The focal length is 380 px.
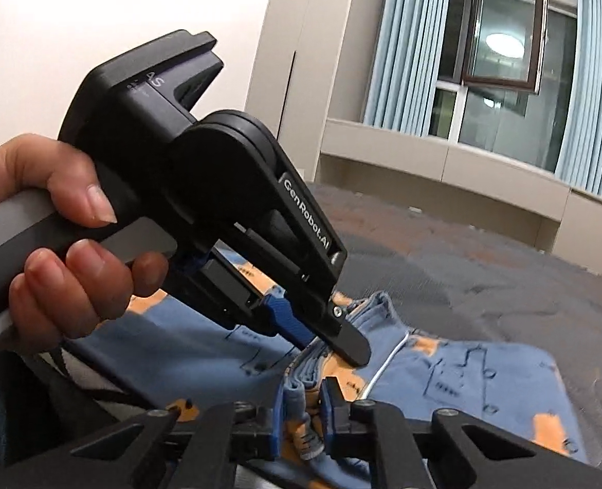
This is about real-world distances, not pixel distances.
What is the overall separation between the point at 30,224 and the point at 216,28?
7.240ft

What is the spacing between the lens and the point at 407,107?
2342 millimetres

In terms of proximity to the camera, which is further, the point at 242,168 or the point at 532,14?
the point at 532,14

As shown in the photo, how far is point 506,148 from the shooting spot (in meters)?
2.350

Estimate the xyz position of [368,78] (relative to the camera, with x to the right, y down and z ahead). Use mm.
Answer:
(463, -1172, 2479)

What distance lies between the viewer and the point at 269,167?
0.470 feet

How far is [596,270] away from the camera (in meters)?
1.566

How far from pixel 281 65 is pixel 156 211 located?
7.569 ft

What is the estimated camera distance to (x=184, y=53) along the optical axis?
6.45 inches

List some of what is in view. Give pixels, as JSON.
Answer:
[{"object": "white drawstring", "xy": [391, 355]}]

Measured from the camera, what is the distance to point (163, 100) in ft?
0.482

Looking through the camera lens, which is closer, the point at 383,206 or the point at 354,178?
the point at 383,206

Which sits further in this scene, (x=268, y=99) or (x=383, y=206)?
(x=268, y=99)

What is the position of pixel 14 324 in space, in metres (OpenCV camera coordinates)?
(-0.111, 0.026, 0.114)

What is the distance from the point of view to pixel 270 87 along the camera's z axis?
223.8 cm

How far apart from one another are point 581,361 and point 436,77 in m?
2.359

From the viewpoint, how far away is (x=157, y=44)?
15.6cm

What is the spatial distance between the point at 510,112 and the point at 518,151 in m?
0.290
